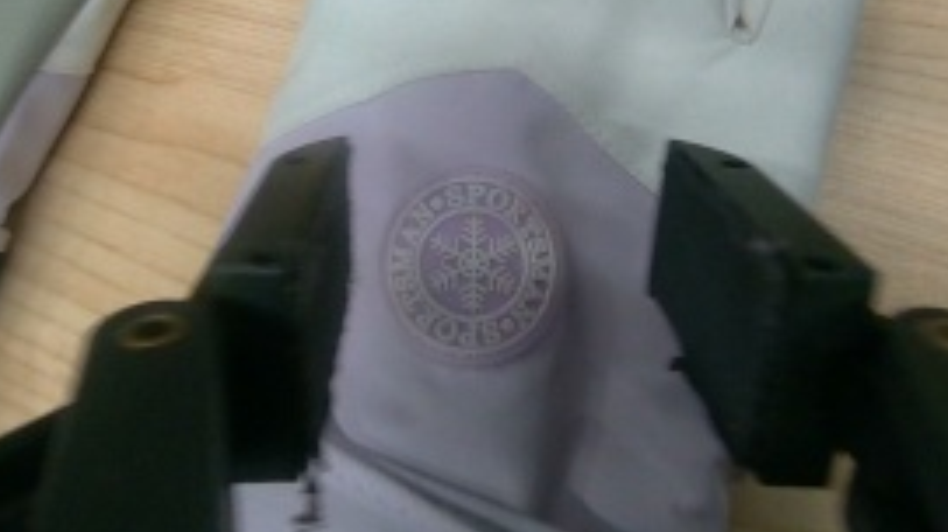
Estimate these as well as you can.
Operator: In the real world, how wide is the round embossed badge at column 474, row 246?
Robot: About 2.5cm, judging by the image.
